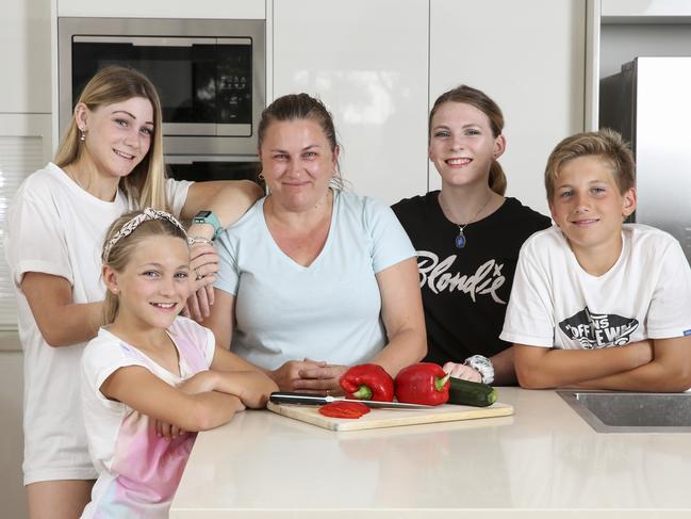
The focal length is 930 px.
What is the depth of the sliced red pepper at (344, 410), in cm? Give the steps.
Edges: (318, 409), (369, 412)
Actual span ≈ 8.1 cm
Apparent span = √((369 − 318)² + (412 − 409)²) = 51 px
Distance from the camera = focal length × actual span / apparent span = 930 × 8.1 / 51 = 147.7 cm
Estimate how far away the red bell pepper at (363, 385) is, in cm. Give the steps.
Edges: (339, 381), (394, 385)
Actual span ≈ 9.5 cm
Apparent span = √((394 − 339)² + (385 − 381)²) = 55 px
Distance from the camera = focal length × actual span / apparent span = 930 × 9.5 / 55 = 160.6 cm
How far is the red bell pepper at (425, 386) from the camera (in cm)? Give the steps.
Edges: (394, 384), (450, 384)
Actual span ≈ 9.6 cm
Apparent span = 450 − 394 = 56 px
Distance from the camera = focal length × actual span / apparent span = 930 × 9.6 / 56 = 159.4 cm
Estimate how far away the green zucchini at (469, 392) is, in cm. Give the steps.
Edges: (448, 390), (497, 396)
Actual span ≈ 8.3 cm
Apparent span = √((497 − 448)² + (396 − 390)²) = 49 px
Distance from the camera = focal length × actual span / apparent span = 930 × 8.3 / 49 = 157.5 cm
